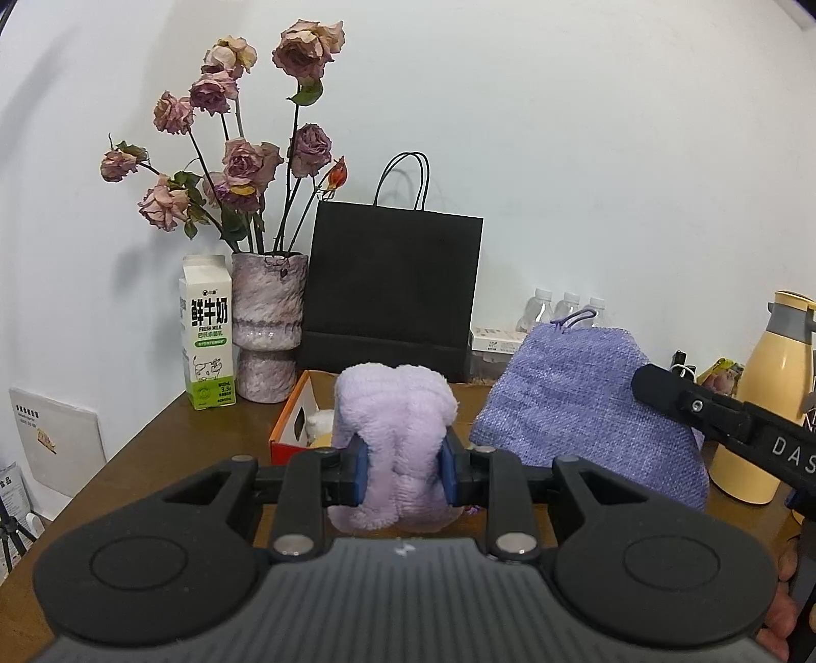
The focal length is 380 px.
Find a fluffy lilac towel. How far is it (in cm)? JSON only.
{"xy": [403, 408], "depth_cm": 13.1}
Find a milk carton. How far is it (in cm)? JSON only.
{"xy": [205, 286], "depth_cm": 49.4}
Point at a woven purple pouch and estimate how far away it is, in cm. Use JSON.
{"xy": [562, 397], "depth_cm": 18.6}
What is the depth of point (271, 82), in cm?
56.3
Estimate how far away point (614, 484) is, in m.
0.080
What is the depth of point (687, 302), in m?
0.716
